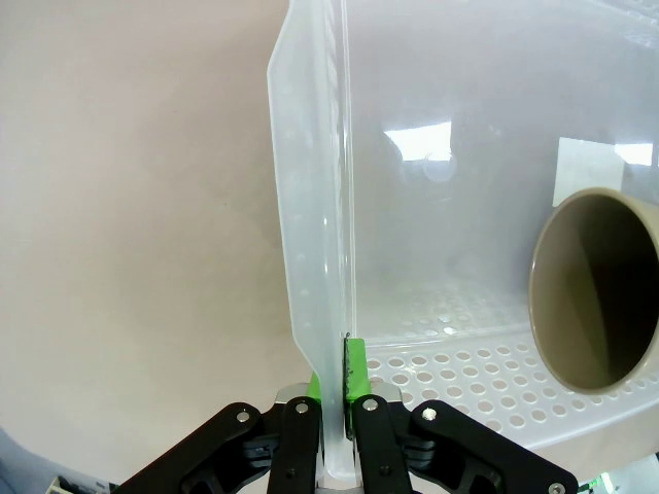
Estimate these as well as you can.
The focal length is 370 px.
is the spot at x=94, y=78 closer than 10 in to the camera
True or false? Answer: True.
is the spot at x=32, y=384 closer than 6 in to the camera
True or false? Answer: False.
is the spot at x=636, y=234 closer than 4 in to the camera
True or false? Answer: False.
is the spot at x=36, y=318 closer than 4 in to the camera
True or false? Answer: False.
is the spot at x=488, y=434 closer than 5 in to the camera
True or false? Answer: True.
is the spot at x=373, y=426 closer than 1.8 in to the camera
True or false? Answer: False.
